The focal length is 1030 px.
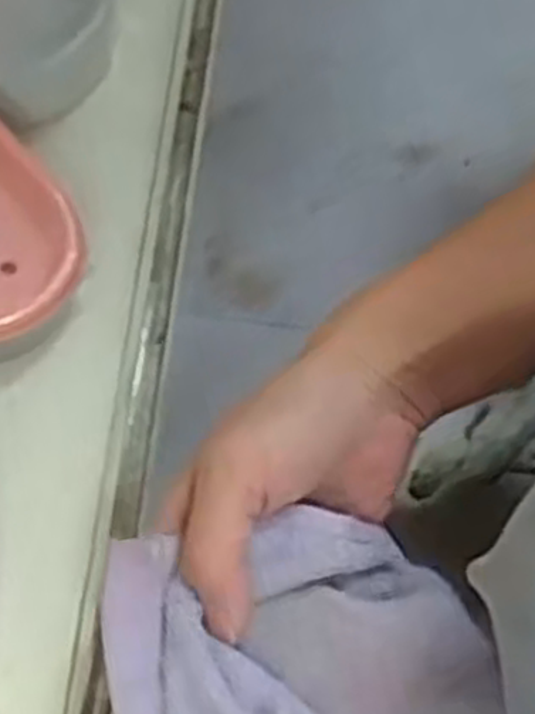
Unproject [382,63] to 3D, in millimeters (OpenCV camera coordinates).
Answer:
(79, -204, 739)

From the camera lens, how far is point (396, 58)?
2.456 feet

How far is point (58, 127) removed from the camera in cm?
50.1

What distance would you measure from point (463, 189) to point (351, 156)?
0.08 m

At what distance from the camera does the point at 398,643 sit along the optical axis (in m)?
0.35

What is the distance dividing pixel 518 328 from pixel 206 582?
0.458 feet

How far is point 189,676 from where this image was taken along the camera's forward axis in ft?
1.05

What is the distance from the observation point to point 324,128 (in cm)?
71.0

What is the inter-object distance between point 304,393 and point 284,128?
0.38 m

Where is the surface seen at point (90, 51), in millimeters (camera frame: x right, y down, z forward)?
(-86, -146, 499)

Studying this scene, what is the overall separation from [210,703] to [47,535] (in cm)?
18.7

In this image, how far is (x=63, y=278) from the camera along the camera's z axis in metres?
0.45

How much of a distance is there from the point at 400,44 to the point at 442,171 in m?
0.12

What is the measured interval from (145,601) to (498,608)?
131mm

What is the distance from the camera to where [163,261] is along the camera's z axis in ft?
1.69

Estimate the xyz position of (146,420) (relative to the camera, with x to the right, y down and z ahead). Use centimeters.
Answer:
(-5.7, 3.0, 48.2)

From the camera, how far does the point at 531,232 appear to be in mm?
361

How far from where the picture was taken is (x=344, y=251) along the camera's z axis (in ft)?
2.21
